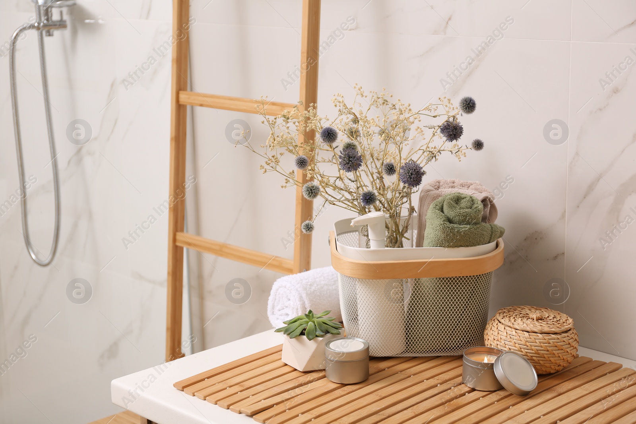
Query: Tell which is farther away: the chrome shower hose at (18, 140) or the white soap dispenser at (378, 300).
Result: The chrome shower hose.
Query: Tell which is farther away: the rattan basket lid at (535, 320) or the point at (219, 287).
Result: The point at (219, 287).
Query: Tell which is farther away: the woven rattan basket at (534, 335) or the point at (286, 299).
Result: The point at (286, 299).
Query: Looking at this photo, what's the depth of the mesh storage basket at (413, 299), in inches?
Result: 50.0 in.
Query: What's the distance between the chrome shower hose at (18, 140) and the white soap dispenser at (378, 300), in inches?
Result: 46.2 in.
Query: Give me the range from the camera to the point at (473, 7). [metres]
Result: 1.366 m.
